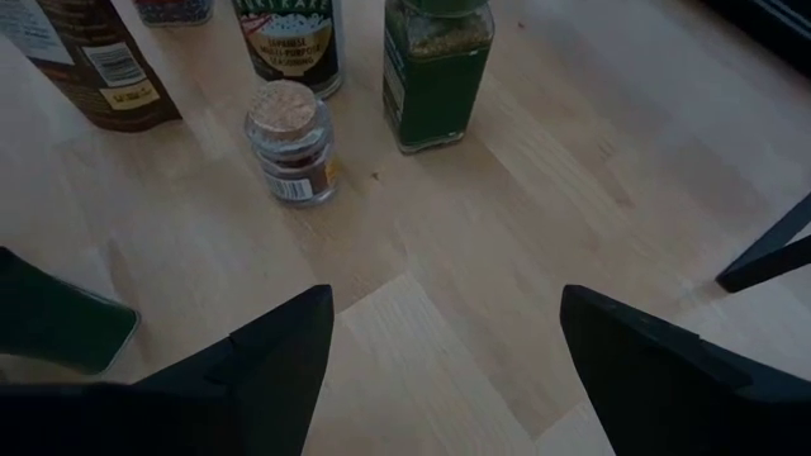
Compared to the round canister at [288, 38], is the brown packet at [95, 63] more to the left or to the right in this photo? left
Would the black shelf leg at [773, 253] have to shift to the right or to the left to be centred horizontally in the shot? left
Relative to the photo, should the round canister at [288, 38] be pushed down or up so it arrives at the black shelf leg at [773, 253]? down
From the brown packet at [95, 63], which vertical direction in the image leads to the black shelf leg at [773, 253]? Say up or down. down
